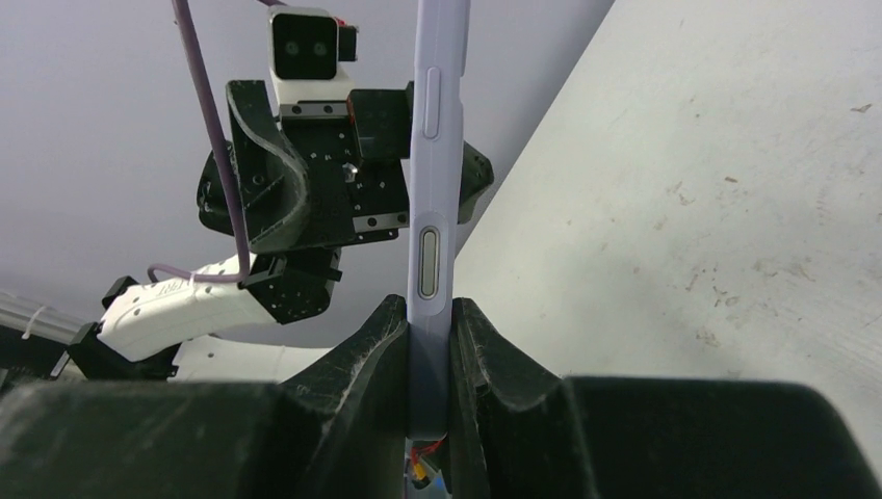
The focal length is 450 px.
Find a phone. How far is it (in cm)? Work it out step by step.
Pixel: (430, 234)
Endpoints: (410, 218), (455, 220)
Size in pixels = sqrt((455 - 410)^2 + (220 - 218)^2) = 45 px
Physical size ≈ 1.2 cm
Depth = focal length * physical size / size in pixels = 450 * 1.2 / 45 = 12.0 cm
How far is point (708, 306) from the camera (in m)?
0.349
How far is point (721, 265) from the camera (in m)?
0.355
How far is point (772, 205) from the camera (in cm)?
34.1
